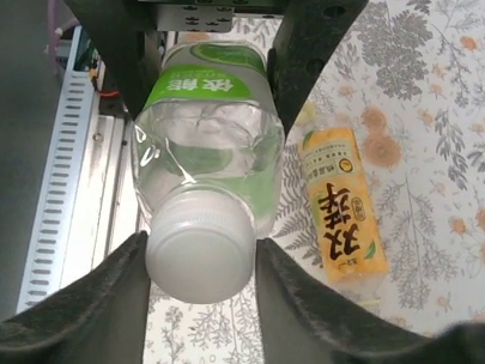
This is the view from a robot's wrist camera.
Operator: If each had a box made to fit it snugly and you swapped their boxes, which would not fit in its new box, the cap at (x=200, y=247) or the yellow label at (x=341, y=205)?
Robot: the yellow label
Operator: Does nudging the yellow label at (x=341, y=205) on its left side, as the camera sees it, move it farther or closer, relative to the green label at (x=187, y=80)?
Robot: farther
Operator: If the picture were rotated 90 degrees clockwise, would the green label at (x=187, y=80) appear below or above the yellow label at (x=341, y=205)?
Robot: above
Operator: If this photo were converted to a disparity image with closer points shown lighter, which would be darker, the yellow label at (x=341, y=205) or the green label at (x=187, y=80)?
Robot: the yellow label
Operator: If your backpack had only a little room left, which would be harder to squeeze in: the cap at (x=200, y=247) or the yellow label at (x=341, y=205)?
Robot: the yellow label
